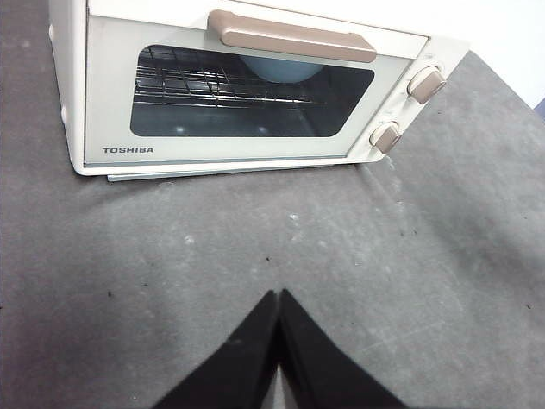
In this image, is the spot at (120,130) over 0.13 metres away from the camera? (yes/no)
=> Yes
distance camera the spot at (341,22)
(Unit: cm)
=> 30.4 centimetres
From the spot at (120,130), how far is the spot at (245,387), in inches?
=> 11.5 inches
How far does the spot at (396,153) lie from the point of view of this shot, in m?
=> 0.601 metres
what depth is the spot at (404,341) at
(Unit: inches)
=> 15.4 inches
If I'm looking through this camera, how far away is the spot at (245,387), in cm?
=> 7.4 centimetres
